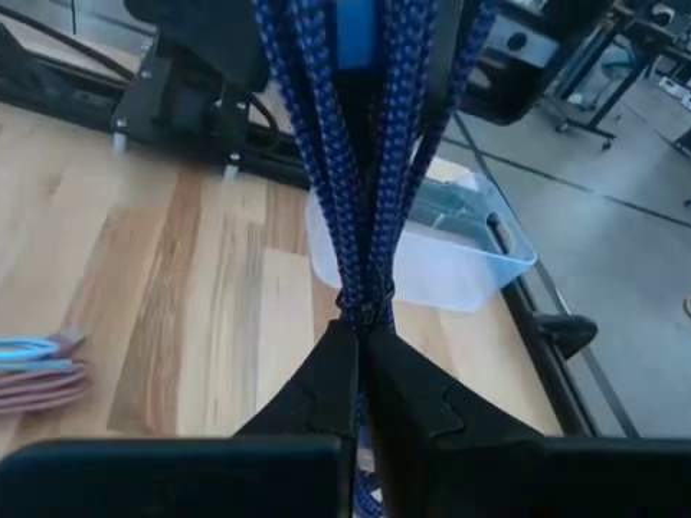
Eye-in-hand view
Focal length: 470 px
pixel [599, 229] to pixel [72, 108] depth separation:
273.4 cm
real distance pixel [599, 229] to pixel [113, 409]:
340.1 cm
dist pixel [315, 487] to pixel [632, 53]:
499.8 cm
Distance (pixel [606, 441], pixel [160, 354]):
30.2 cm
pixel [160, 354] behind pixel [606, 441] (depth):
26.2 cm
